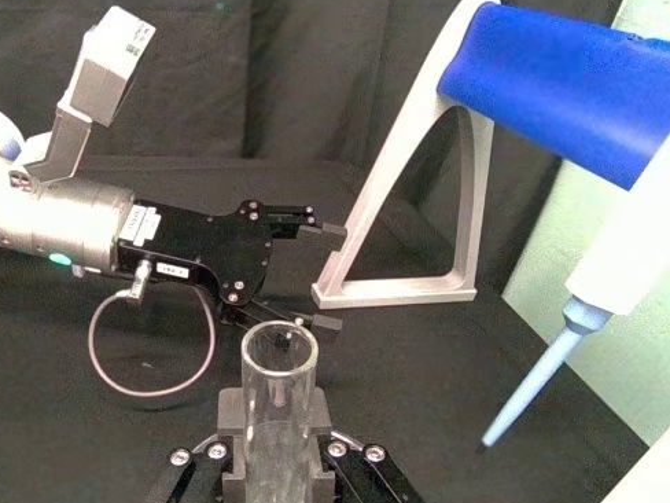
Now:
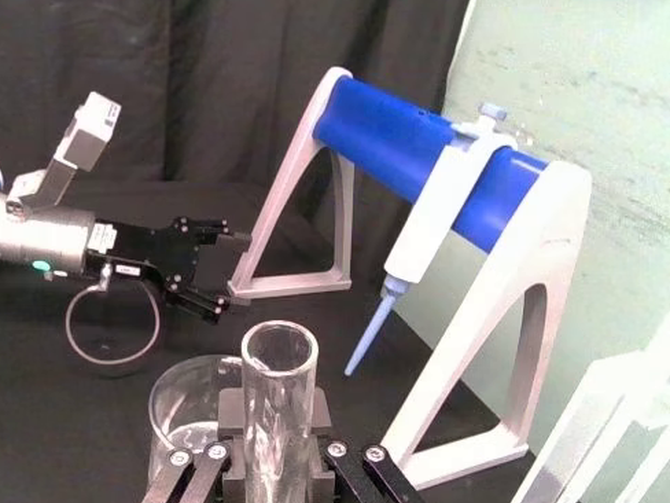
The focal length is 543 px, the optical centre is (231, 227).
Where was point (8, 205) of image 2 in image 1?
[12, 176]
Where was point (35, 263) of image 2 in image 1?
[52, 256]
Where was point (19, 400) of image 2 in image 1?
[26, 434]
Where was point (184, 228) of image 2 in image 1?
[253, 216]
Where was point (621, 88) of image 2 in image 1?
out of view
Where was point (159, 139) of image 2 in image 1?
[239, 109]
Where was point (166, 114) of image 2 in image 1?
[247, 79]
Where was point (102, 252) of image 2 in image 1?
[138, 244]
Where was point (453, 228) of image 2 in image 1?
out of view
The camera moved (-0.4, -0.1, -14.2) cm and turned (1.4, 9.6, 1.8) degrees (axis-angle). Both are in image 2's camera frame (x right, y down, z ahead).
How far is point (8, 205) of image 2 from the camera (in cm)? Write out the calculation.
In image 1: (12, 176)
Lens distortion: small
Corrected for the turn = (12, 176) rotated by (-1.4, -9.6, -1.8) degrees = (-103, 194)
Parallax in x = -103 - 8 = -111 px
Pixels from centre = -103 - 231 = -334 px
Depth = (focal length * move right - pixels from centre * move ahead) / parallax = (543 * (-0.4) - (-334) * (-14.2)) / (-111) = (-217.2 - 4742.8) / (-111) = -4960 / (-111) = 44.7 cm
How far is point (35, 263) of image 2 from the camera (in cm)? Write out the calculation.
In image 1: (52, 256)
Lens distortion: small
Corrected for the turn = (52, 256) rotated by (-1.4, -9.6, -1.8) degrees = (-55, 280)
Parallax in x = -55 - 35 = -90 px
Pixels from centre = -55 - 231 = -286 px
Depth = (focal length * move right - pixels from centre * move ahead) / parallax = (543 * (-0.4) - (-286) * (-14.2)) / (-90) = (-217.2 - 4061.2) / (-90) = -4278.4 / (-90) = 47.5 cm
